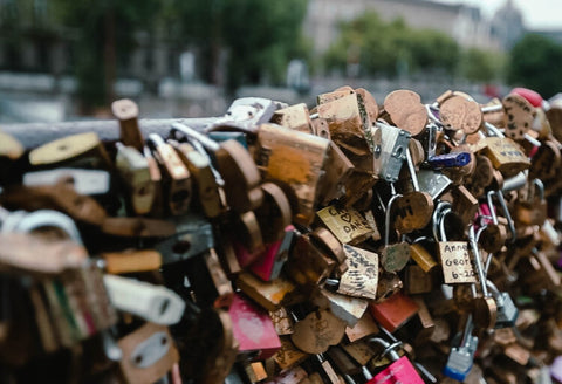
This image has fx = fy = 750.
From the viewpoint of this photo, the brass padlock at (x=294, y=163) is 42 cm away.
Between the pink padlock at (x=253, y=329) and the padlock at (x=485, y=300), the one lying at greater depth is the padlock.
The distance of the pink padlock at (x=253, y=329) from the silver padlock at (x=144, y=300) is about 11 cm.
Measured from the camera, the point at (x=439, y=180) is 53 cm away.
The camera sees the padlock shackle at (x=478, y=260) at a depth of 54 cm.
From the viewpoint, the point at (x=542, y=304) is farther than the silver padlock at (x=144, y=300) by approximately 38 cm.
In camera coordinates, the point at (x=305, y=194) has a depth of 42 cm.
The point at (x=33, y=189) lies at roughly 37 cm from the camera.
